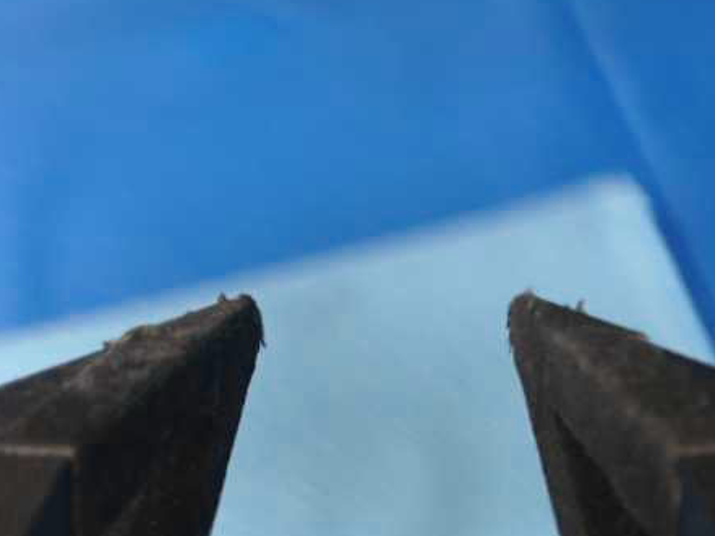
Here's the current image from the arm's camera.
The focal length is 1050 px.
Along the viewing direction, how far away is point 441,55? Round it. Reply in plain English.
Answer:
Point 441,55 sits 19 inches from the camera.
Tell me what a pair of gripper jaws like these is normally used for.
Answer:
They are normally used to grasp and hold objects.
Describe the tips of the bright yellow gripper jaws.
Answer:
The gripper jaws are not bright yellow but dark, nearly black, and their tips look rough and frayed.
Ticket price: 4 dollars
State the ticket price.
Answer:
The ticket price is 4 dollars.
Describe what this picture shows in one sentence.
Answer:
Two dark, worn gripper jaws point toward a flat pale blue sheet lying on a deeper blue surface.
